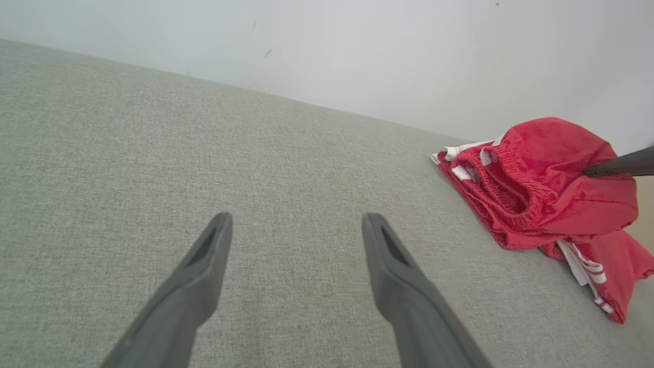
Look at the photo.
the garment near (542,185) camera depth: 34.2 centimetres
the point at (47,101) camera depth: 21.3 centimetres
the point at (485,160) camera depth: 36.3 centimetres
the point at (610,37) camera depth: 74.7 centimetres
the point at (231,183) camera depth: 22.3 centimetres
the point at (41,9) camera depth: 37.5 centimetres
